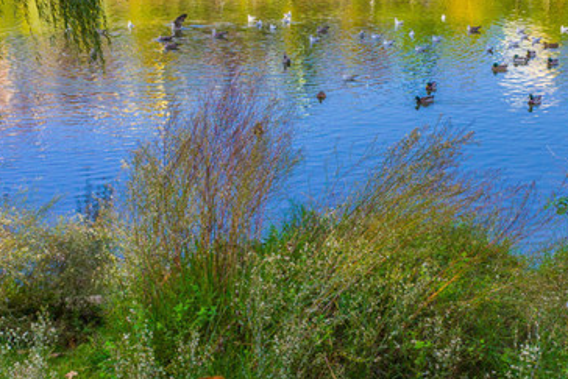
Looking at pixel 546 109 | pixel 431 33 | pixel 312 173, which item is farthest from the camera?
pixel 431 33

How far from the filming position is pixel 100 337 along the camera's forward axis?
8.08m

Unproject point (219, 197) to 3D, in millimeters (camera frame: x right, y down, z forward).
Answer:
(-547, 59, 7781)

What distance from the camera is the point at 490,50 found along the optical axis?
87.1 feet

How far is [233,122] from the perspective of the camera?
8.71 m

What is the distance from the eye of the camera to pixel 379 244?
7.12m

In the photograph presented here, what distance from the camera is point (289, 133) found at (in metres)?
9.71

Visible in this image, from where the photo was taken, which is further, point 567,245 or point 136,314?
point 567,245

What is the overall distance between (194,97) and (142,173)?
1284 cm

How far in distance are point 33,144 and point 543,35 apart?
18.3m

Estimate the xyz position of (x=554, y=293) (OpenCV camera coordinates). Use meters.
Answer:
(2.27, 0.88, 7.13)

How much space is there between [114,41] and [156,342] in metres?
23.4

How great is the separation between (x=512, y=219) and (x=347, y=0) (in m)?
30.4

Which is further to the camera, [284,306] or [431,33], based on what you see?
[431,33]

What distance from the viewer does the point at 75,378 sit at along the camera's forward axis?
7375 millimetres

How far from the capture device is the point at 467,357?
669 centimetres

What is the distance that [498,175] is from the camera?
14.3 meters

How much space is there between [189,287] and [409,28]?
24996 millimetres

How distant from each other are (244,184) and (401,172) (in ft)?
5.06

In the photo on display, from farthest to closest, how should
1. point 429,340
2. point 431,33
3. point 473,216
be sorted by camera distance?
point 431,33 → point 473,216 → point 429,340

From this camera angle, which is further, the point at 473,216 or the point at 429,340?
the point at 473,216

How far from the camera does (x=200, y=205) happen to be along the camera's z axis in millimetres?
7858

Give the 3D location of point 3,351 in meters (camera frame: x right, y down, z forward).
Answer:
(-2.03, 1.18, 6.87)
